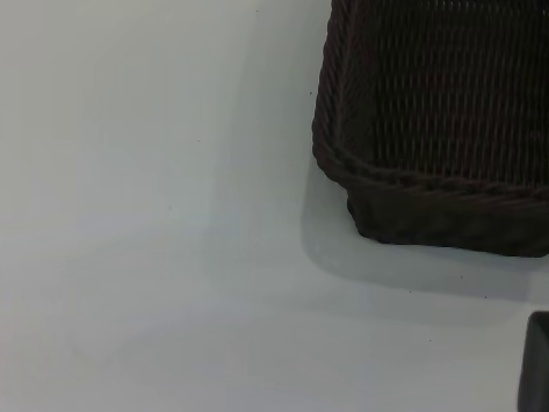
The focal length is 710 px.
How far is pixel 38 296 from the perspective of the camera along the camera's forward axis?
18.18 inches

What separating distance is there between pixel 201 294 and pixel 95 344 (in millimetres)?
70

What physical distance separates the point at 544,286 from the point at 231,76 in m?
0.280

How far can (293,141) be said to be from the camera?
1.711 feet

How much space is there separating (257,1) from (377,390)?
349 mm

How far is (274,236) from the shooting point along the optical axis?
18.79 inches

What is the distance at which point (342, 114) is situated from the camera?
41.2cm

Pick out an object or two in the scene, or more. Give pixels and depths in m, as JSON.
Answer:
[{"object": "black basket", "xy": [492, 92], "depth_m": 0.524}]

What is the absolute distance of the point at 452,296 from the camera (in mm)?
447

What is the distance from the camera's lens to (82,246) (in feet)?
1.575

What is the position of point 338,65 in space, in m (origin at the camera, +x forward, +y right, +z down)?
(0.428, 0.039, -0.085)

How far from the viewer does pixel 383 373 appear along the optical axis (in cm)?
42.2

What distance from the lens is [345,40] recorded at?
0.440 m

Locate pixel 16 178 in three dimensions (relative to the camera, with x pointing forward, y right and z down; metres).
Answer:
(0.513, -0.181, -0.020)

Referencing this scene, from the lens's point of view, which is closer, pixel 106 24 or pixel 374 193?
pixel 374 193

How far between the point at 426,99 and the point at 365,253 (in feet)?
0.448
